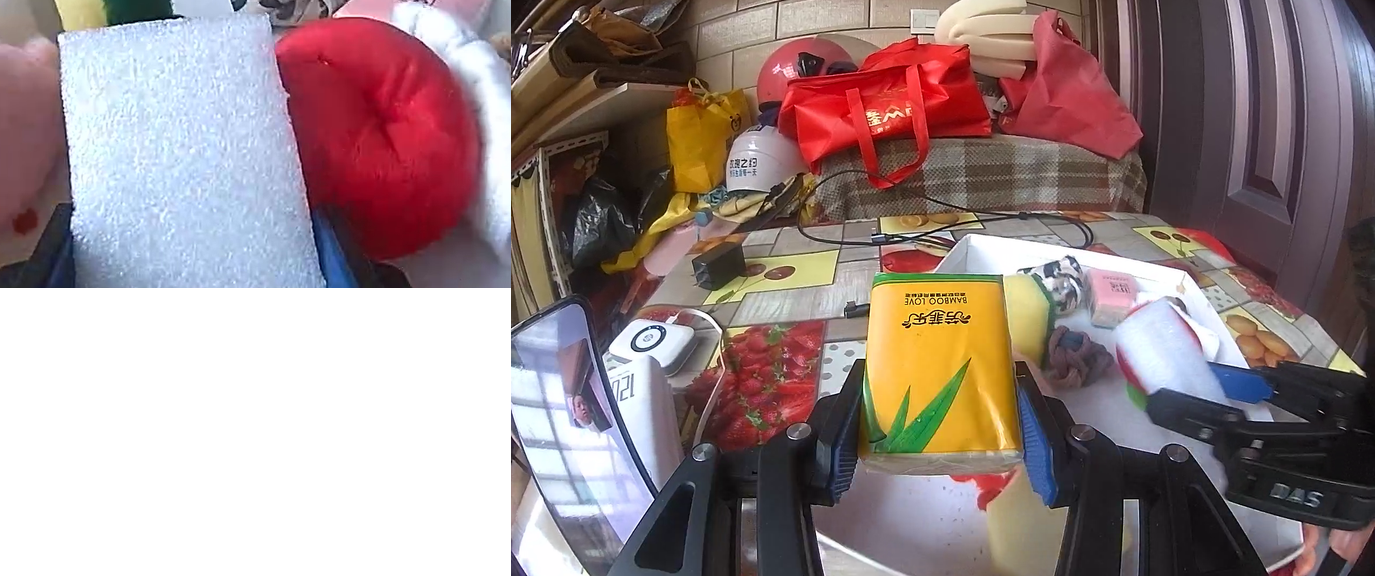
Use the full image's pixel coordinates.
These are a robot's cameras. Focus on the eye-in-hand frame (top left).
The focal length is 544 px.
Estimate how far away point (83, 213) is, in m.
0.111
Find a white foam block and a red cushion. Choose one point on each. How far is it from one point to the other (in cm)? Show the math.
White foam block: pixel (197, 221), depth ≈ 10.9 cm
Red cushion: pixel (382, 124), depth ≈ 14.0 cm
Gap across the image ≈ 5.2 cm
Depth gap = 14.0 - 10.9 = 3.1 cm
Distance = sqrt(gap across the image^2 + depth gap^2) = sqrt(5.2^2 + 3.1^2) = 6.1 cm
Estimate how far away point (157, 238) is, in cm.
10.8
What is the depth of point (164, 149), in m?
0.118
